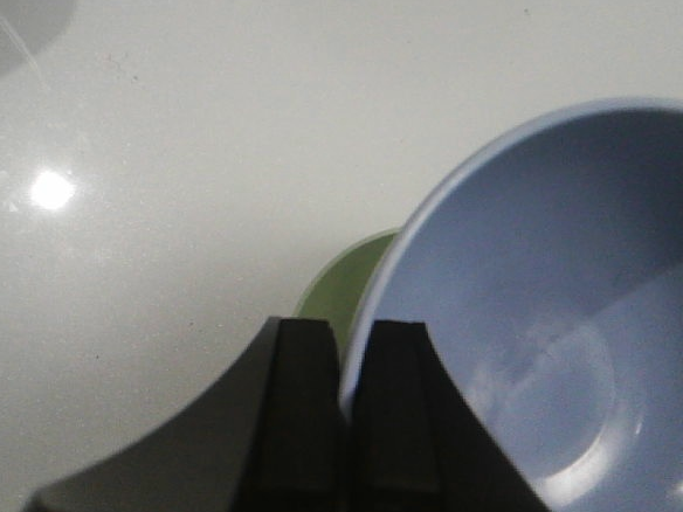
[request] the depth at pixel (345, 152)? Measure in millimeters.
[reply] Approximately 323 millimeters.
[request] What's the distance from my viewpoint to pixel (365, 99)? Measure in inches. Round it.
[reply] Depth: 13 inches.
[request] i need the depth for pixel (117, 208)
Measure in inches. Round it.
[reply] 12 inches.
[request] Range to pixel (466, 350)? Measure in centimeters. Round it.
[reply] Roughly 16 centimeters.
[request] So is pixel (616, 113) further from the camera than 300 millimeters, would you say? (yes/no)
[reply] no
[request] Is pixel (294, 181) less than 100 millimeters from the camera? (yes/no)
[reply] no
